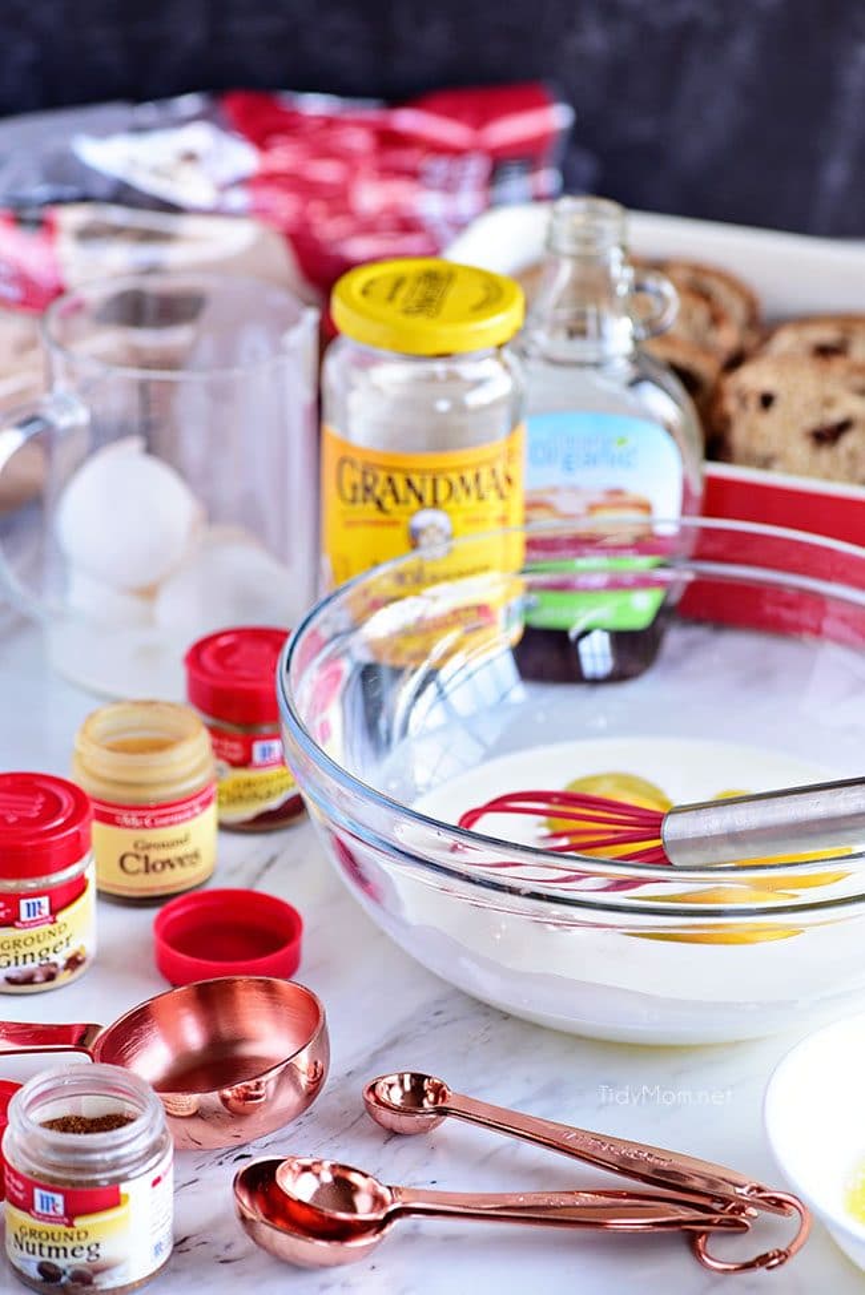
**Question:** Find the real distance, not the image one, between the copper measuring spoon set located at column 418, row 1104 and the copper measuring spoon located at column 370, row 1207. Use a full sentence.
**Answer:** The segment joining the copper measuring spoon set located at column 418, row 1104 and the copper measuring spoon located at column 370, row 1207 has a length of 0.048 m.

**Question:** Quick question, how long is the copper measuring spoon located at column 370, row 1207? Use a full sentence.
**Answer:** Physically, the copper measuring spoon located at column 370, row 1207 is about 0.136 m in length.

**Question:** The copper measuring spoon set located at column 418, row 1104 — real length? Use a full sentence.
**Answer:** The physical length of the copper measuring spoon set located at column 418, row 1104 comes to roughly 0.153 m.

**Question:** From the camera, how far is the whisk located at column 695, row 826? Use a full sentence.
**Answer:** The camera is separated from the whisk located at column 695, row 826 by 0.810 m.

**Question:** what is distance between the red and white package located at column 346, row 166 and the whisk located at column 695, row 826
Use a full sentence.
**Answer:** Measured point to point, the red and white package located at column 346, row 166 and the whisk located at column 695, row 826 are 0.538 m apart.

